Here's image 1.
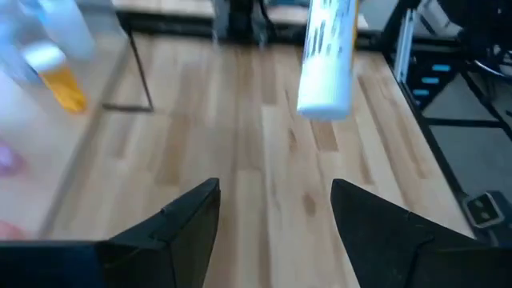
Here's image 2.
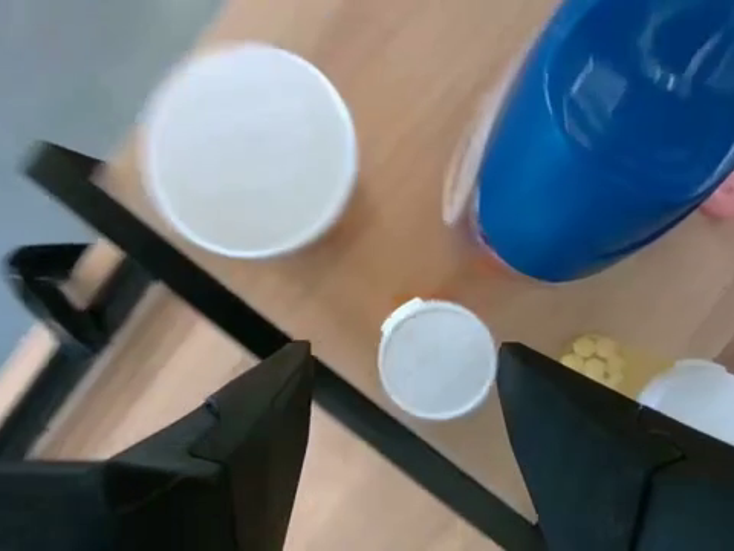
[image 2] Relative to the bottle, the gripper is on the left.
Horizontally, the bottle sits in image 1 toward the left.
